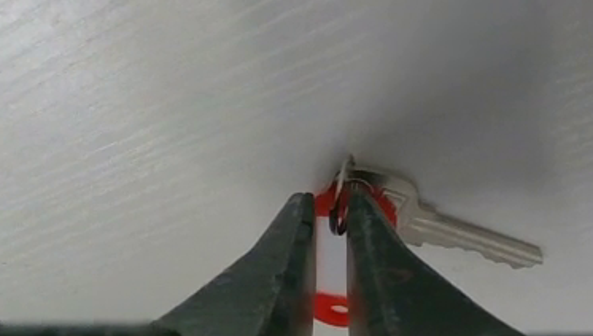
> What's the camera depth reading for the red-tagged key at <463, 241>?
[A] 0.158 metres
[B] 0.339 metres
A
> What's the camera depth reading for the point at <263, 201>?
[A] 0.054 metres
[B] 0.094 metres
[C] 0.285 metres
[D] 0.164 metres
D
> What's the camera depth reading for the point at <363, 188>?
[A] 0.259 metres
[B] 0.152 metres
B
